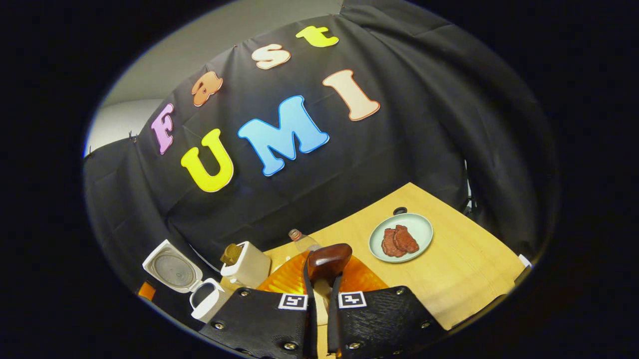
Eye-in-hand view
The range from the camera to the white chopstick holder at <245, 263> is 47.2 cm.
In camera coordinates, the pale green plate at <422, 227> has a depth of 38.8 cm.
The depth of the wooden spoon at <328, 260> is 8.8 cm.
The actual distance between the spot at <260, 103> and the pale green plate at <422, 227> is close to 85.4 cm.
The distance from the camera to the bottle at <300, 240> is 39.6 cm.
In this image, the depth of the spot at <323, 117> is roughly 65.8 cm.
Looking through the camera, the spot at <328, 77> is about 61.8 cm away.
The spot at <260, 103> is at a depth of 63.6 cm.
